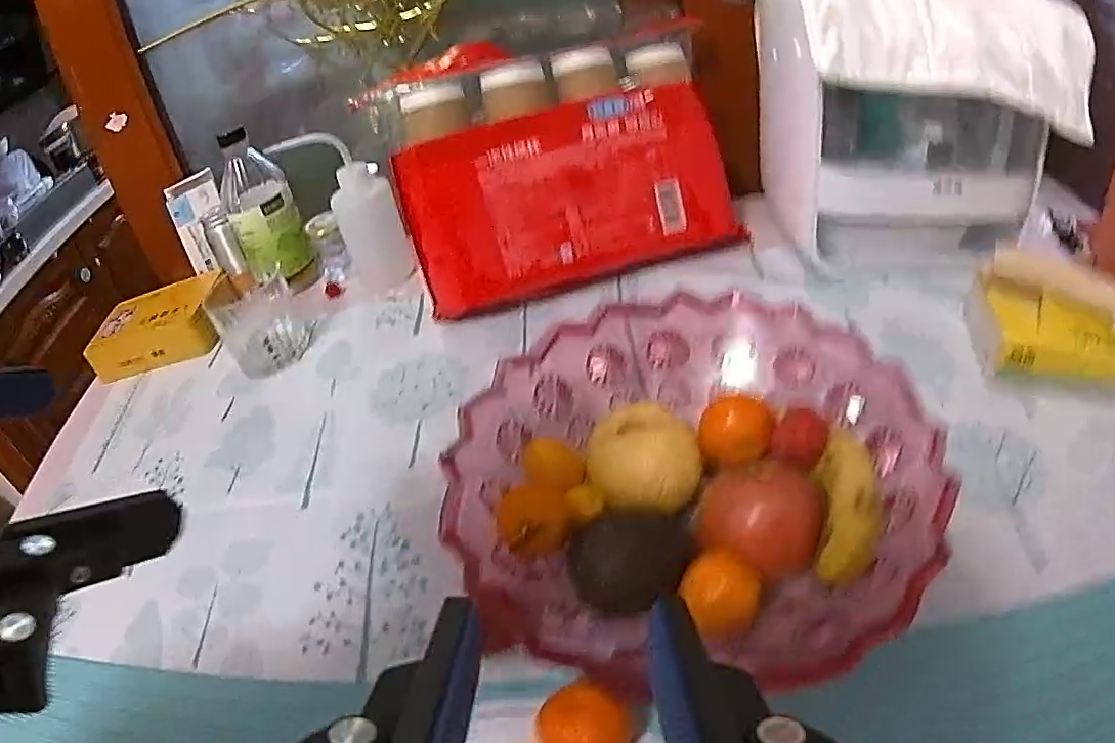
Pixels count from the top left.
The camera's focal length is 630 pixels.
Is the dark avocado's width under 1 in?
no
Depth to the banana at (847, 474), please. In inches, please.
12.1 in
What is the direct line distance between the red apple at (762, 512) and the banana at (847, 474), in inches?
2.1 in
